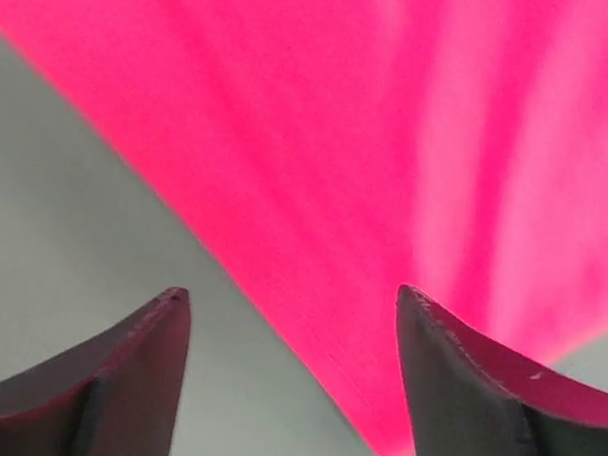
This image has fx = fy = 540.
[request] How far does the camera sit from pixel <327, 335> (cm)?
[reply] approx. 24.3 cm
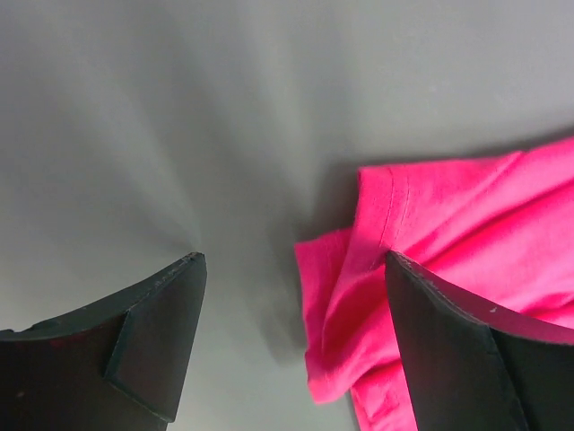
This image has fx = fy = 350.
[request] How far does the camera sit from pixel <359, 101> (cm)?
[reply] approx. 13.9 cm
